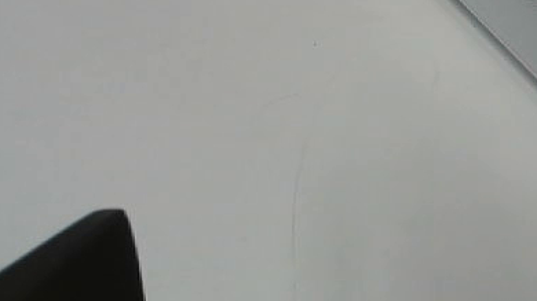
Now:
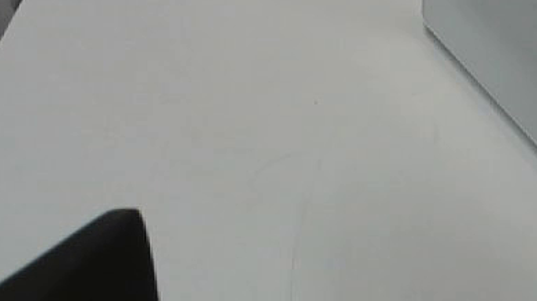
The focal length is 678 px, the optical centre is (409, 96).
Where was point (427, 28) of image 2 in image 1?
out of view
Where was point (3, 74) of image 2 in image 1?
out of view
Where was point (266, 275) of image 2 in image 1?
[267, 215]
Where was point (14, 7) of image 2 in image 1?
out of view
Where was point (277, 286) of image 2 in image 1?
[279, 226]
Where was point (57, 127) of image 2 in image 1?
[53, 73]
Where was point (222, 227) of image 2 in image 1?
[222, 169]
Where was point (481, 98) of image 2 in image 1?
[483, 40]
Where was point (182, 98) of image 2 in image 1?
[179, 44]
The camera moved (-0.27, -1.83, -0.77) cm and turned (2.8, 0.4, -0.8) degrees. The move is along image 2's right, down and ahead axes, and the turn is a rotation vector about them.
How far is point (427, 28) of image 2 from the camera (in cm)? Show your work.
Same point in image 1: out of view, so can't triangulate
Estimated depth ~ 56.9 cm
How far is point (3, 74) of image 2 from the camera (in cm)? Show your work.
Same point in image 1: out of view, so can't triangulate
Estimated depth ~ 53.0 cm
